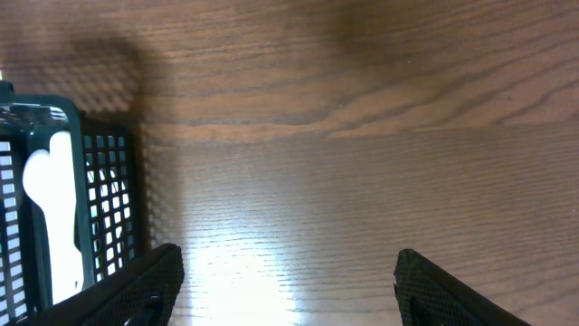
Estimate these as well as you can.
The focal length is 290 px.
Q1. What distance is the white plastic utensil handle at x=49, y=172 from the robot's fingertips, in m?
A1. 0.273

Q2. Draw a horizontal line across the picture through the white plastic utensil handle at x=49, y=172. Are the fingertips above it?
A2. no

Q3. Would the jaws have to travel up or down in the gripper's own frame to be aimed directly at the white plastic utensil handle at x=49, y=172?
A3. down

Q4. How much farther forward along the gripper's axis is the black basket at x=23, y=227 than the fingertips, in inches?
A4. 5.6

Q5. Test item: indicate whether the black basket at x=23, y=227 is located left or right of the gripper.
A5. left

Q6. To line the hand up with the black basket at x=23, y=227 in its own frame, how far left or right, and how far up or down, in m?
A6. left: 0.241 and down: 0.093

